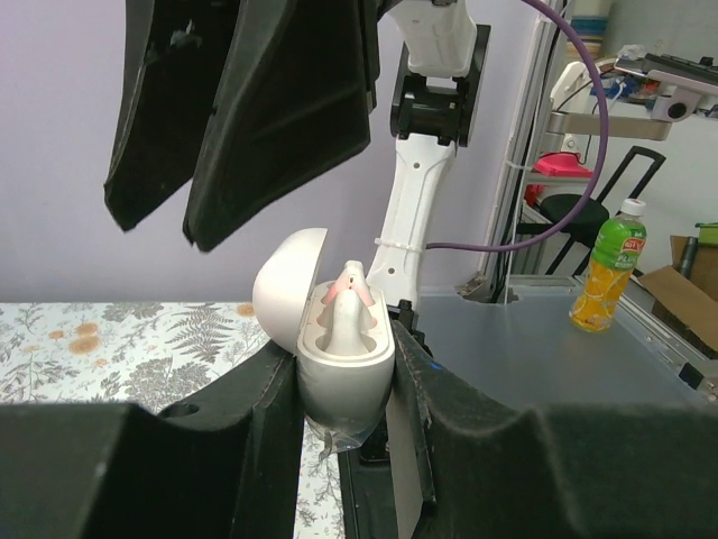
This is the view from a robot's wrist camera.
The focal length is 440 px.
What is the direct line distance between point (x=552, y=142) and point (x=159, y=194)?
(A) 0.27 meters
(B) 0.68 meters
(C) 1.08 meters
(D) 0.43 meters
(B)

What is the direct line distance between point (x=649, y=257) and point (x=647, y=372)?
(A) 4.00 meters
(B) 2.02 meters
(B)

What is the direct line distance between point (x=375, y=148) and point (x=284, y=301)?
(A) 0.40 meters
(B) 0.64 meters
(B)

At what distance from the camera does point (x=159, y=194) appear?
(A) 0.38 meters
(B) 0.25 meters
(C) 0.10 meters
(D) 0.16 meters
(D)

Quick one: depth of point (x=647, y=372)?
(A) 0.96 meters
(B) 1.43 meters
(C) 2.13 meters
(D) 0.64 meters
(D)

